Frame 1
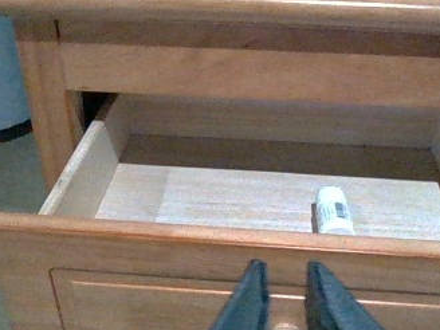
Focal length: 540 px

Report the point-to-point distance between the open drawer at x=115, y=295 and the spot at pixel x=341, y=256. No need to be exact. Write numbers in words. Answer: Fourteen centimetres.
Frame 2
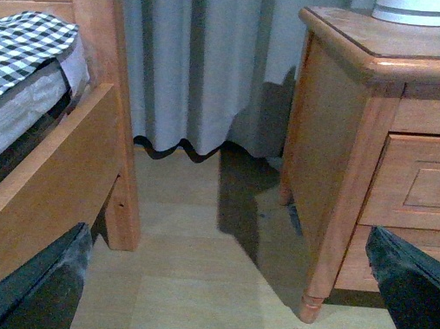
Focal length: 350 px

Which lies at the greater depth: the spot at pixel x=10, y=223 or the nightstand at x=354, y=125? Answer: The nightstand at x=354, y=125.
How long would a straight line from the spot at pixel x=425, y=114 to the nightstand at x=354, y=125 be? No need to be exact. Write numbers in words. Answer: Eight centimetres.
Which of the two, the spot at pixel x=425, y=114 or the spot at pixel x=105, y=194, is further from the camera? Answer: The spot at pixel x=105, y=194.
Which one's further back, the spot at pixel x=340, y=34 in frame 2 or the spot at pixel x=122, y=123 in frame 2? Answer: The spot at pixel x=122, y=123 in frame 2.
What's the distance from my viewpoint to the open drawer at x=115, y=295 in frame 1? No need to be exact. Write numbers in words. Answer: Thirty-three centimetres.
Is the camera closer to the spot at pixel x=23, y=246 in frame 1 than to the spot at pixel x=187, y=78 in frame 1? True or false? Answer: True.
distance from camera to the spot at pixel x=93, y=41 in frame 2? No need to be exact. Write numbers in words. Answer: Forty-nine centimetres.
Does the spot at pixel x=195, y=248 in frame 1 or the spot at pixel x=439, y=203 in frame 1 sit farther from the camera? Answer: The spot at pixel x=439, y=203 in frame 1.
